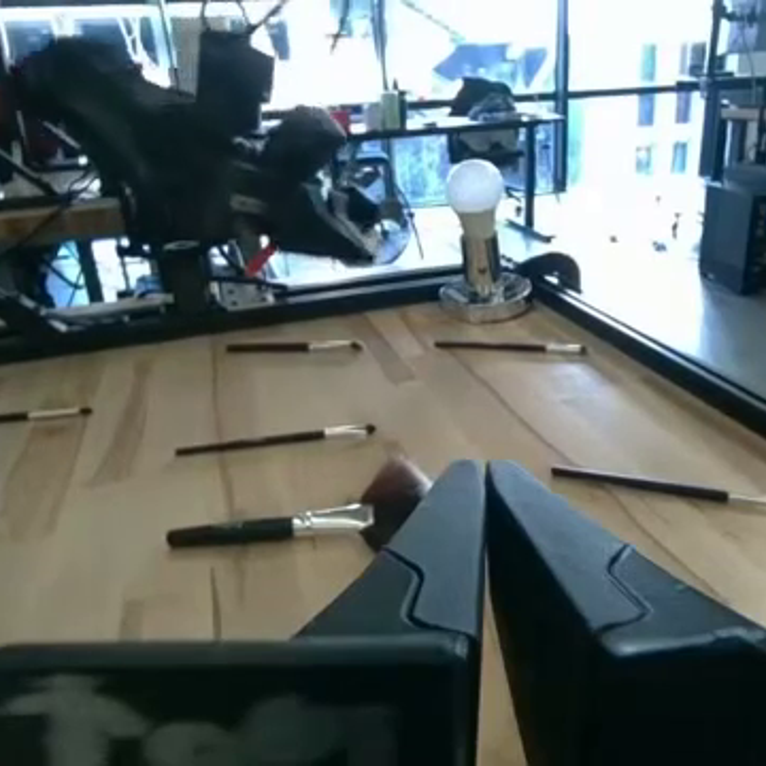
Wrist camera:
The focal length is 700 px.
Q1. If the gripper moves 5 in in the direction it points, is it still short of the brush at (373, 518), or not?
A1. yes

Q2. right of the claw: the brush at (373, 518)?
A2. no

